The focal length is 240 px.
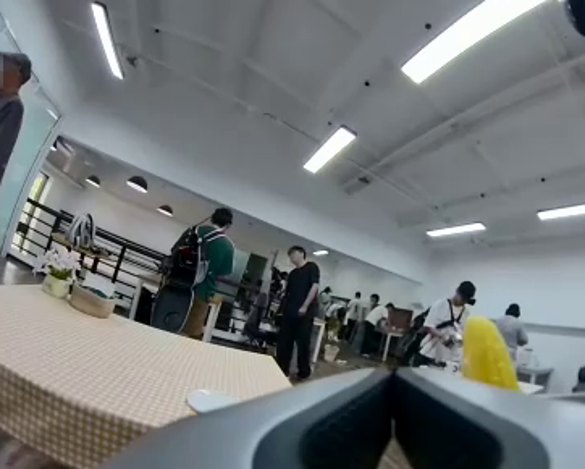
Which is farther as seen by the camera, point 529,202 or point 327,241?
point 327,241

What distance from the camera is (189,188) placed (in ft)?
13.40

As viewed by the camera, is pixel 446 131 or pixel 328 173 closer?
pixel 446 131

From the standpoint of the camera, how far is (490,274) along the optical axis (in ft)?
11.55

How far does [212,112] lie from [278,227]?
7.586 feet

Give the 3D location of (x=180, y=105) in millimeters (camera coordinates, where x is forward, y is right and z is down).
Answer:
(4109, -2028, -2143)

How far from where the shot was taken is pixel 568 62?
2.991 ft

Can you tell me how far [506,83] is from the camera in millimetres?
1578

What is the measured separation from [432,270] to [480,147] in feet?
11.10

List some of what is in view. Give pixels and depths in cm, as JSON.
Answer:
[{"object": "plate", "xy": [206, 400], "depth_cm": 62.4}]

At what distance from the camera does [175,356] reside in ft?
2.93

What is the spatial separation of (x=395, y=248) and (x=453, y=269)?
4.565 feet

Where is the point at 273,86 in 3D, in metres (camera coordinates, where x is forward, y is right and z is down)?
(3.341, -0.371, -2.080)

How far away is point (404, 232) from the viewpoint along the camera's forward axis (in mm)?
5129

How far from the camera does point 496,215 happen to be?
126.45 inches

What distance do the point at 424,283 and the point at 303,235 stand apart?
120.88 inches

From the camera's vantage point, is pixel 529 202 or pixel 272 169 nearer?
pixel 529 202

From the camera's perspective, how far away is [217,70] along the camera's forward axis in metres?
3.43
